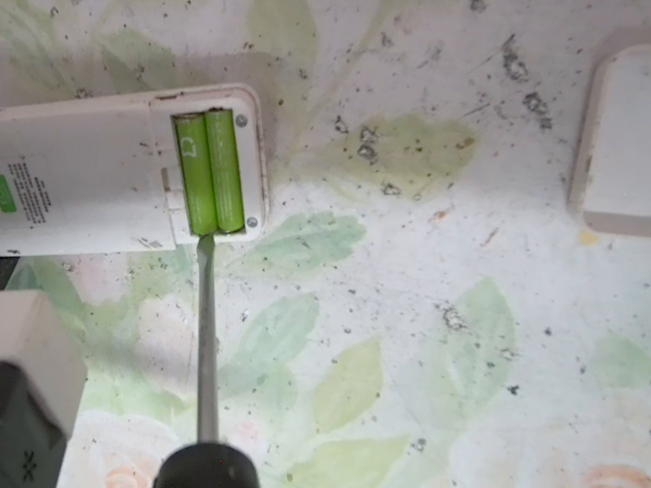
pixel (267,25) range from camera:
18.3 cm.
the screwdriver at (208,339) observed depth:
13.6 cm.
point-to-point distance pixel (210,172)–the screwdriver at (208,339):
6.2 cm.
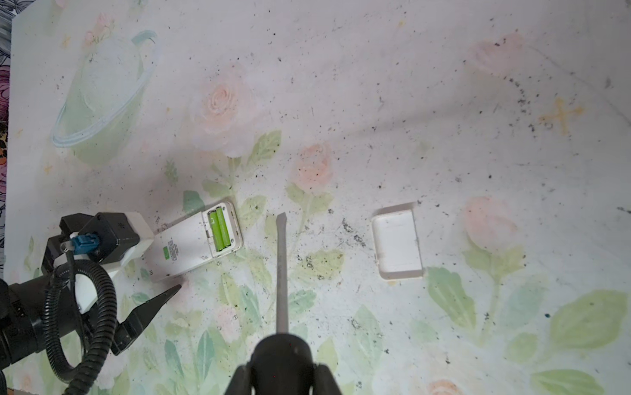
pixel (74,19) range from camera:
48.8 cm.
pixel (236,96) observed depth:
34.9 cm.
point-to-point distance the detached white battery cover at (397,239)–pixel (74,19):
64.2 cm.
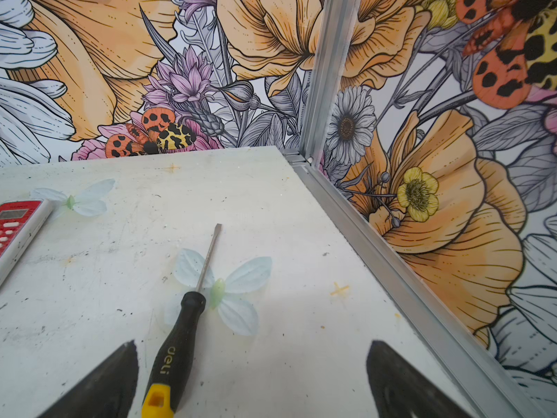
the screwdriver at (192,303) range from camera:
18.9 cm.
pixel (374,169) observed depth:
38.7 cm.
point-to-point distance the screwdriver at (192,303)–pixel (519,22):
35.4 cm.
